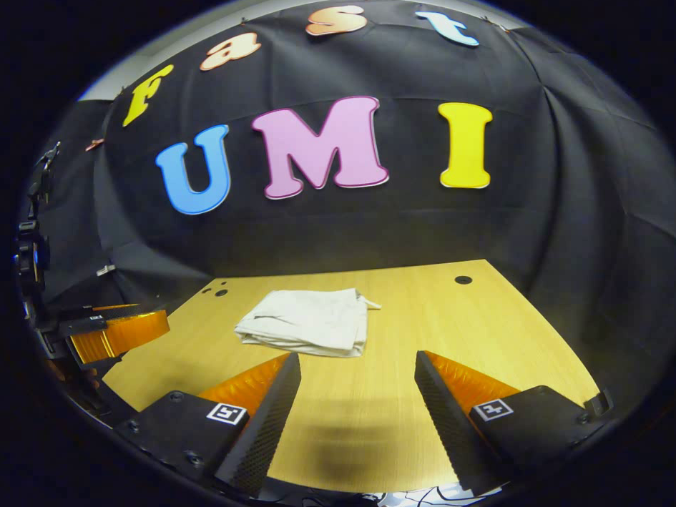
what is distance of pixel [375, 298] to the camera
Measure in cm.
63.5 cm, roughly.

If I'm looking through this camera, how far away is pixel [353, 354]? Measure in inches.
It's 16.9 in away.

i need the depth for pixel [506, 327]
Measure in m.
Somewhere near 0.397 m.

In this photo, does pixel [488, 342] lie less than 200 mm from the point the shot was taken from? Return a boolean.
False

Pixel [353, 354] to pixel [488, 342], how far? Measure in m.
~0.289 m

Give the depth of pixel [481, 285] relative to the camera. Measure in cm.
I'd estimate 58.8 cm.

